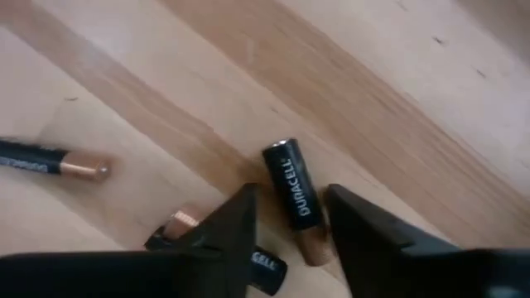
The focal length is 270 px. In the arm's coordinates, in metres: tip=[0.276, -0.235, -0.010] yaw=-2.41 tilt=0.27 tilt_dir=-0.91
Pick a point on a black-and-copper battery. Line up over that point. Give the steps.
Black-and-copper battery: pixel (296, 201)
Going straight down, the gripper lands at: (296, 195)
Gap right in the image: about -0.001 m
Gap up in the image: about 0.000 m
Image right, in the arm's axes = (cos(yaw), sin(yaw)) = (cos(-2.41), sin(-2.41)) = (-0.744, -0.668)
Image up, in the arm's axes = (-sin(yaw), cos(yaw)) = (0.668, -0.744)
Move = gap right * image right + gap up * image up = -0.001 * (-0.744, -0.668) + 0.000 * (0.668, -0.744) = (0.001, 0.001) m
Goal = tip + move = (0.276, -0.235) + (0.001, 0.001) = (0.277, -0.234) m
Distance to move = sqrt(0.001^2 + 0.001^2) = 0.001 m
Lined up before the move (within 0.02 m)? 0.001 < 0.02, so yes
